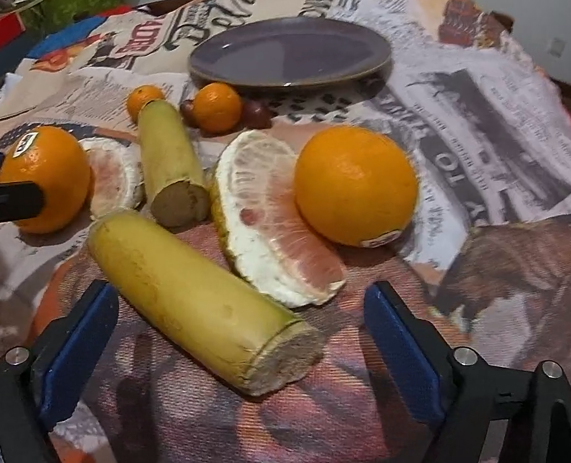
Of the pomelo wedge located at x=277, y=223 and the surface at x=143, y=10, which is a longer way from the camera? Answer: surface at x=143, y=10
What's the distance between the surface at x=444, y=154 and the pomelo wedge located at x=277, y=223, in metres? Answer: 0.130
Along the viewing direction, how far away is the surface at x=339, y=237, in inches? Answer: 6.1
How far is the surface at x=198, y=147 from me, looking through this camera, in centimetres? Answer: 22.5
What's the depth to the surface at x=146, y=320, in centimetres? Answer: 13.9
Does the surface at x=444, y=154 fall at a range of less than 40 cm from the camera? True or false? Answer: true
